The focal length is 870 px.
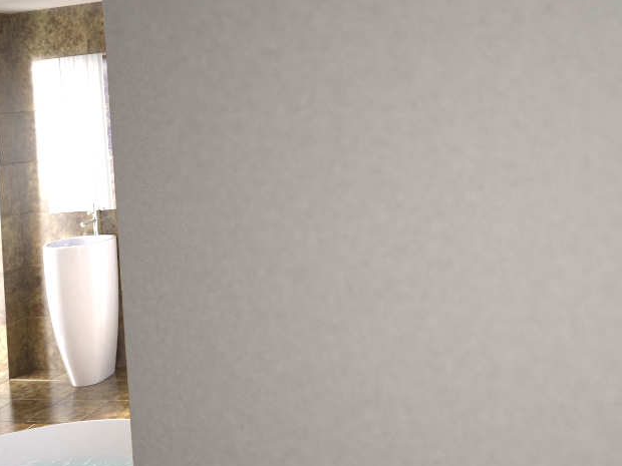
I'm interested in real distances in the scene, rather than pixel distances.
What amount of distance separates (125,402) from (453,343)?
4.50 metres

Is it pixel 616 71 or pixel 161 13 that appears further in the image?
pixel 161 13

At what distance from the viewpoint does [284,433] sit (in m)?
1.64

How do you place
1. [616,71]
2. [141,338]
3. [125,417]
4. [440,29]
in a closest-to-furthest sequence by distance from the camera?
[616,71]
[440,29]
[141,338]
[125,417]

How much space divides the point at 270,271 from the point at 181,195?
0.70ft

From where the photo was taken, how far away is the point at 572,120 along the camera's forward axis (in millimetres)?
1360

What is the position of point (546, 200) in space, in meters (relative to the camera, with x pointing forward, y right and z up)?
(1.40, 0.38, 0.05)

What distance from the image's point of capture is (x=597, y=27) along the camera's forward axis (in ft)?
4.32

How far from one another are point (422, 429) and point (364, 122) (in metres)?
0.51

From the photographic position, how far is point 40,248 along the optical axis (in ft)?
21.3

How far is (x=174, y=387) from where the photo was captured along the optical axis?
170 cm

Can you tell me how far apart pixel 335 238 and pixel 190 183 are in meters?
0.29

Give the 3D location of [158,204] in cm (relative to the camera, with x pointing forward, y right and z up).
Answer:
(165, -28, 5)

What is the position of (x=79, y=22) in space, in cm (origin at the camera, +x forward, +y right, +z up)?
(607, -163, 145)

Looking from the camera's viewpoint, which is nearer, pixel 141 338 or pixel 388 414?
pixel 388 414

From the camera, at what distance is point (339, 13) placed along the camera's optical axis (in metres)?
1.46

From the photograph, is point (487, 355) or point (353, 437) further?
point (353, 437)

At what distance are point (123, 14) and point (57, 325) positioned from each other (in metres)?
4.68

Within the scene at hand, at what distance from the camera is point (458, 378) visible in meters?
1.51

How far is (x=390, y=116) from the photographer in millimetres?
1465

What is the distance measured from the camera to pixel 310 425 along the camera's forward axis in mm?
1618

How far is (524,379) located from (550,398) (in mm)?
48

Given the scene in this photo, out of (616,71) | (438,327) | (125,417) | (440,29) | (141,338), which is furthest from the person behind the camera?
(125,417)
